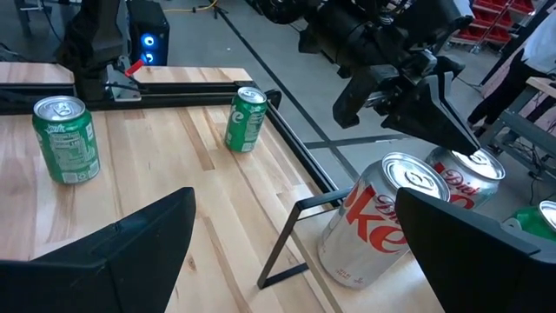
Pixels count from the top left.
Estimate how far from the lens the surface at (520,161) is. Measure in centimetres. ~237.3 centimetres
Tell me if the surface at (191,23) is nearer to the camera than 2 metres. no
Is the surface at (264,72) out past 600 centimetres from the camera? no
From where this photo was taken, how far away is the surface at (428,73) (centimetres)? ~26.4 centimetres
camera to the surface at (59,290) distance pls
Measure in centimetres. ~4.7 centimetres
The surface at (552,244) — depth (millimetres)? ~64 millimetres
